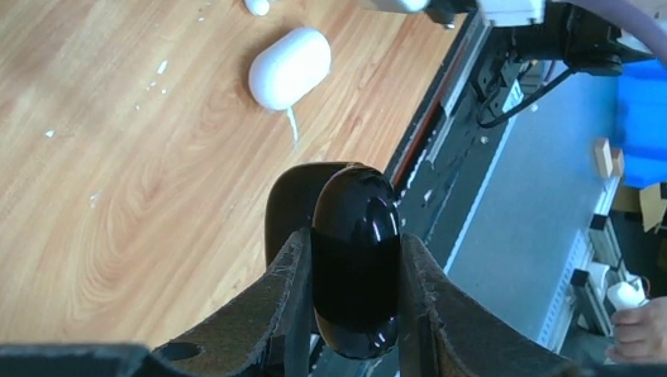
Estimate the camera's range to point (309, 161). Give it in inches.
That's 16.1 in.

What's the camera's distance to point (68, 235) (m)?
Point (68, 235) sits about 0.292 m away.

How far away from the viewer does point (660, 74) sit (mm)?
It's about 853 mm away.

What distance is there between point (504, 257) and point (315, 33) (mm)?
Straight line: 438 mm.

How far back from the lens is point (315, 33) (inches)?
Somewhere near 14.4 in.

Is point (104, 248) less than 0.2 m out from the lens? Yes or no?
No

